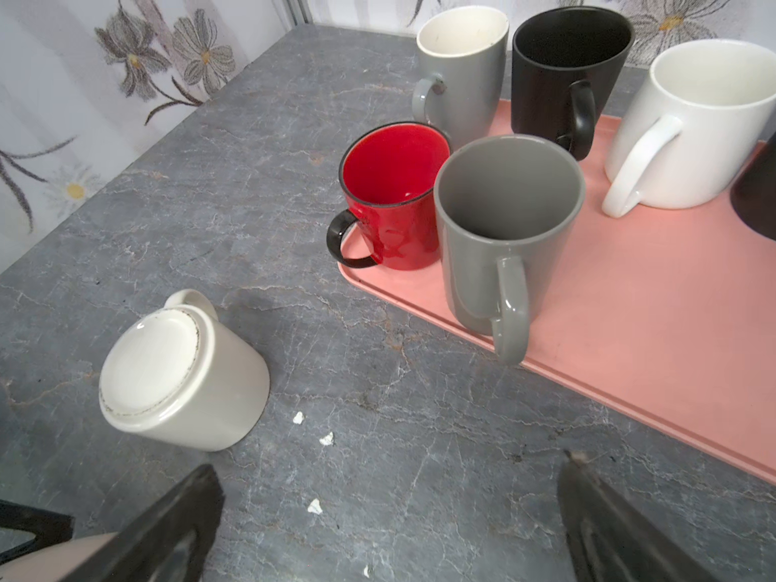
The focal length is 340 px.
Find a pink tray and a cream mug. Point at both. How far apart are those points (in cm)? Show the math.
Pink tray: at (675, 366), depth ≈ 23.3 cm
Cream mug: at (174, 376), depth ≈ 21.3 cm
Difference in the image plane ≈ 33.1 cm
Depth difference = 23.3 − 21.3 = 2.0 cm
Distance = √(difference in the image plane² + depth difference²) = √(33.1² + 2.0²) = 33.2 cm
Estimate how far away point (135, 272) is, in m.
0.387
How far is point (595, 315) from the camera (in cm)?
26.1
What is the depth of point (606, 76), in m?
0.254
